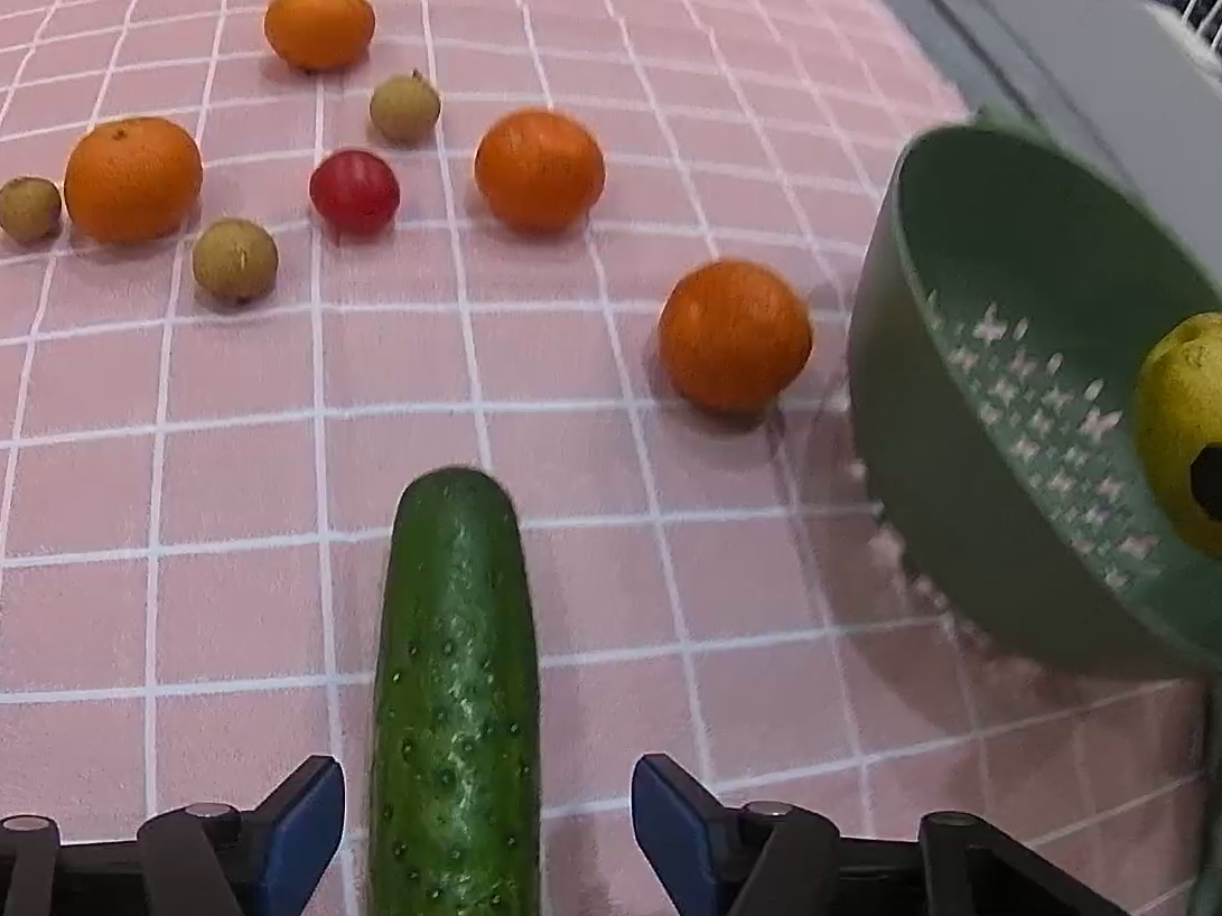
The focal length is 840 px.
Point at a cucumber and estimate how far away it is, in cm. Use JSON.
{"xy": [454, 759], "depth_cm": 14.9}
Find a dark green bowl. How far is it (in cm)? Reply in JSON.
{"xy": [995, 446], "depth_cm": 16.0}
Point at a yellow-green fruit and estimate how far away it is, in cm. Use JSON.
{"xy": [235, 254], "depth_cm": 22.5}
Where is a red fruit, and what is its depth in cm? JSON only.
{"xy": [354, 188], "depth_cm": 24.1}
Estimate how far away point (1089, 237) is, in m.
0.242
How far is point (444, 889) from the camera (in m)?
0.137
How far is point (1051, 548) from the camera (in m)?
0.159
